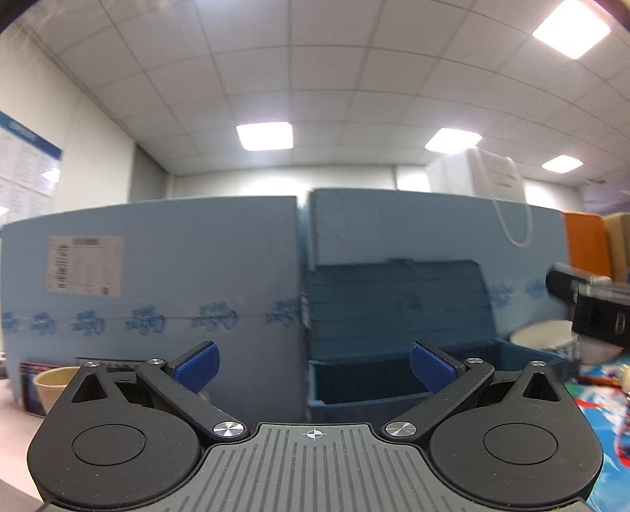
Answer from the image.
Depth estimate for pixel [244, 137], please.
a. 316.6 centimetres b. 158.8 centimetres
a.
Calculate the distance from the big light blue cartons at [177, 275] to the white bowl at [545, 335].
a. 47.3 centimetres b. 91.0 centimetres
a.
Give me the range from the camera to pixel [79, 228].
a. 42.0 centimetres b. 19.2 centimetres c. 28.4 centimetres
c.
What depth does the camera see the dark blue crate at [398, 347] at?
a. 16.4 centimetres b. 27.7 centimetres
b.
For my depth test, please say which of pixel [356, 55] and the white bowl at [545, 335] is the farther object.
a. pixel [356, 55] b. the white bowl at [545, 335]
a.
